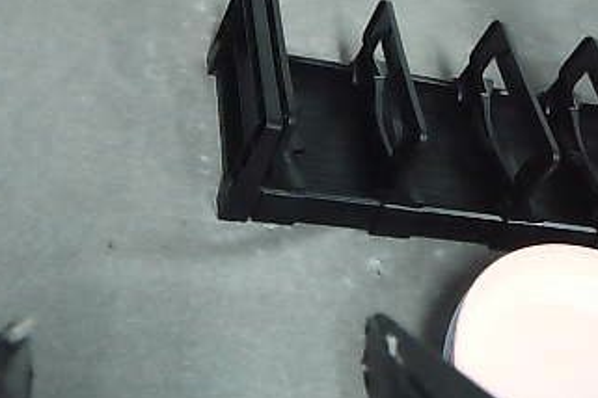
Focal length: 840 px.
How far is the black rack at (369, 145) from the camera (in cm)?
51.5
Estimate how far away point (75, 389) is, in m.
0.366
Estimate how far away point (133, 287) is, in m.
0.404
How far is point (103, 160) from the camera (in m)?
0.448
